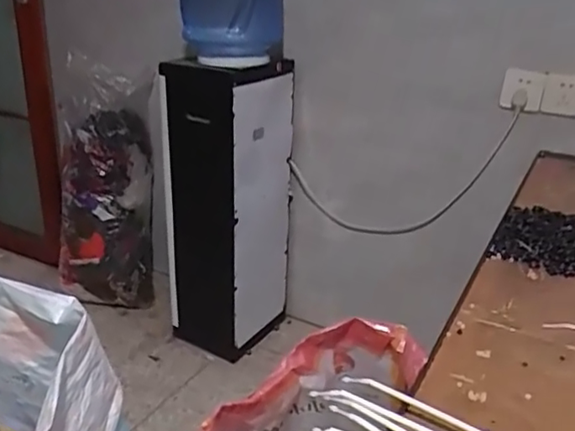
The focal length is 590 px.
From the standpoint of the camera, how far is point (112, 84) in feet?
5.313

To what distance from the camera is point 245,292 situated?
70.15 inches

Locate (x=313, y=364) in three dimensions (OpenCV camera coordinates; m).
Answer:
(0.035, 0.202, 0.800)

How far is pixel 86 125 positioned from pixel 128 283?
0.486 meters

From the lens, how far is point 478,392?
23.66 inches

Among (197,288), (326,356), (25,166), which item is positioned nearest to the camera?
(326,356)

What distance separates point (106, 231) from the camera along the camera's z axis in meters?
1.722

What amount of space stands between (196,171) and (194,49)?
28.5cm

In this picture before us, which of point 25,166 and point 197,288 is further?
point 25,166

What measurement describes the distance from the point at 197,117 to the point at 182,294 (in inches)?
21.29

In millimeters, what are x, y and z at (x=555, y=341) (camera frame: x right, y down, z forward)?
(310, 146, 683)

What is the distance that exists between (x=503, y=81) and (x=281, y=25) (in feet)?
1.692

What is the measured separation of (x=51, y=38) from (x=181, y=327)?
908mm

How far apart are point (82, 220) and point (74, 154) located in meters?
0.189

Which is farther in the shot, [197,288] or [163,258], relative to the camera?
[163,258]

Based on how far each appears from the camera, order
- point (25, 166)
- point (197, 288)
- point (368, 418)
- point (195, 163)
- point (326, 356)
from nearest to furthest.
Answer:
point (368, 418), point (326, 356), point (195, 163), point (197, 288), point (25, 166)

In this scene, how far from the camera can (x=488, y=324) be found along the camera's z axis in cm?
71.4

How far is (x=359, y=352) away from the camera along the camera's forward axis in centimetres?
82.2

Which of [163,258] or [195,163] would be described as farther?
[163,258]

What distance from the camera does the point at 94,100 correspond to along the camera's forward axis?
5.177 feet

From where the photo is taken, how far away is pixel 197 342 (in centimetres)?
169.2

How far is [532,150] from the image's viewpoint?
1.489 metres

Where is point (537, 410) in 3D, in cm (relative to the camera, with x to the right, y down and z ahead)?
(24.3, 18.9, 57.3)
